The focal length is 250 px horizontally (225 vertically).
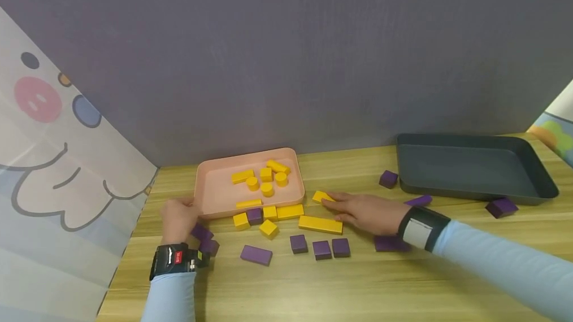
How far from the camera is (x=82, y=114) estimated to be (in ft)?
1.594

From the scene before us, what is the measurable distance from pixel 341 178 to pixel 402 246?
7.66 inches

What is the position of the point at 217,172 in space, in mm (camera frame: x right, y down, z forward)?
(-190, 35, 688)

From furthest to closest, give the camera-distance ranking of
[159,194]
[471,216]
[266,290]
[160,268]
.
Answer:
[159,194] → [471,216] → [266,290] → [160,268]

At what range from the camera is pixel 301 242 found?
0.524 metres

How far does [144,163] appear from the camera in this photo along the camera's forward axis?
68.7cm

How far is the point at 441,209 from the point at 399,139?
0.207m

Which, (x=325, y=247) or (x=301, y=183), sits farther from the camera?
(x=301, y=183)

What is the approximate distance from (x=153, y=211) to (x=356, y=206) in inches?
19.56

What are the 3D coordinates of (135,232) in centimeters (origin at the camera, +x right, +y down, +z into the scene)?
(-36.7, 19.4, 60.0)

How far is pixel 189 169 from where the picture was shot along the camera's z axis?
0.719 meters

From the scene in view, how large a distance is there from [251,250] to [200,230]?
0.131m

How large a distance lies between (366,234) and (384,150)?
0.274 meters

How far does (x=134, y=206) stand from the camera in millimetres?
623

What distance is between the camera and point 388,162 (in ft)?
2.168

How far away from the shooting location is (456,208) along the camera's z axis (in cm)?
55.4

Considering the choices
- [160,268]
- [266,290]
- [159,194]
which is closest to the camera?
[160,268]

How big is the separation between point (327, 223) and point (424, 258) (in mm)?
184

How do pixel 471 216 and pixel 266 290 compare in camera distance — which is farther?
pixel 471 216

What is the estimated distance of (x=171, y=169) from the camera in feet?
2.388

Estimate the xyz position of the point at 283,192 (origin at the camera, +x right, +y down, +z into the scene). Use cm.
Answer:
(-0.9, 8.7, 63.8)

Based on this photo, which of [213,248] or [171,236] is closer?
[171,236]

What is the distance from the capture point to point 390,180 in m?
0.605
